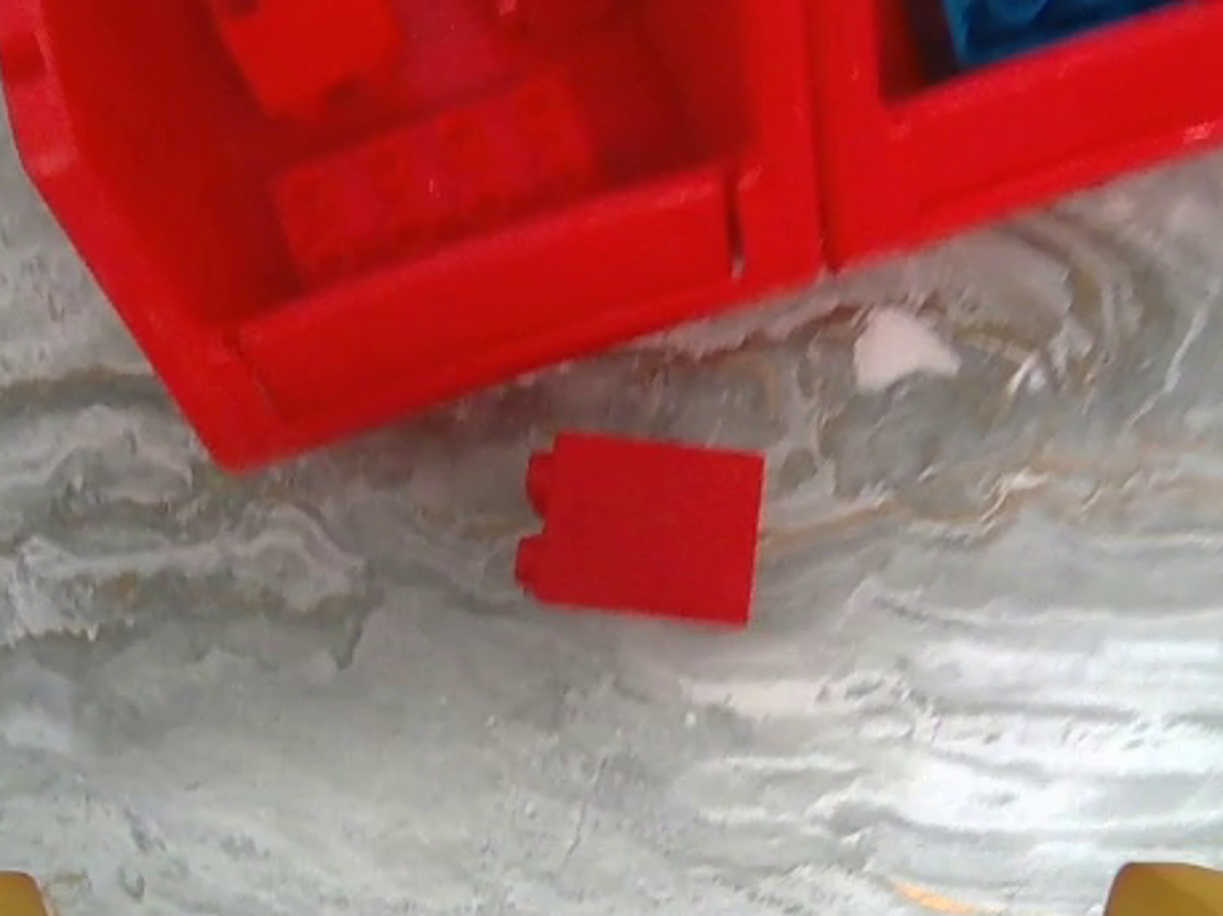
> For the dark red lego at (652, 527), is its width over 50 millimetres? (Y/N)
N
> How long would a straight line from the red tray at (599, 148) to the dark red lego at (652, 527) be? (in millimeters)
92 millimetres
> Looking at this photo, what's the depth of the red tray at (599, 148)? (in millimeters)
228 millimetres
